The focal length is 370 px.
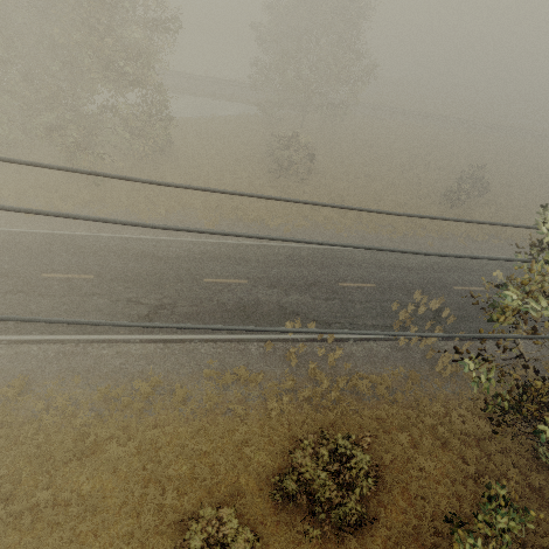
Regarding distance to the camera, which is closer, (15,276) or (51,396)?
(51,396)

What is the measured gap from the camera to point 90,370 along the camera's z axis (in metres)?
15.6

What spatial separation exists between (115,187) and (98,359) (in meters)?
13.5

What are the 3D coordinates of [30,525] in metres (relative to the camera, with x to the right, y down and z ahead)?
(-7.08, 7.36, 11.65)

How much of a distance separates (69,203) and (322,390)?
59.2 ft

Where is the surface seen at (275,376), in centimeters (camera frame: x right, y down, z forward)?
(9, 445, 1630)

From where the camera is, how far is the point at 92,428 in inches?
543

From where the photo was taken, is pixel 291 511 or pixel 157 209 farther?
pixel 157 209

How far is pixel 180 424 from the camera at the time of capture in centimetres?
1443

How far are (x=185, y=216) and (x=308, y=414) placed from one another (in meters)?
14.9

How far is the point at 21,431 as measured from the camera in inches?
527

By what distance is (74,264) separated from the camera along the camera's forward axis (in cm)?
1961

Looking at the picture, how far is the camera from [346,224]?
2597cm

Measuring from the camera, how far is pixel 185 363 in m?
16.3

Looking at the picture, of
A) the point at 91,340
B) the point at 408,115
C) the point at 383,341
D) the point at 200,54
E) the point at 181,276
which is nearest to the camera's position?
the point at 91,340

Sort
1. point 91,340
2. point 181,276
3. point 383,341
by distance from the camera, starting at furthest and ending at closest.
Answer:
point 181,276 > point 383,341 > point 91,340

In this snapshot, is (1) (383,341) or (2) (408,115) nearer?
(1) (383,341)

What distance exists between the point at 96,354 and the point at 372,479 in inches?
466

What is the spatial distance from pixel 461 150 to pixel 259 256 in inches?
1286

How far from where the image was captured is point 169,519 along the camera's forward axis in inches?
470

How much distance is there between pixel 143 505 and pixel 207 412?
354 centimetres
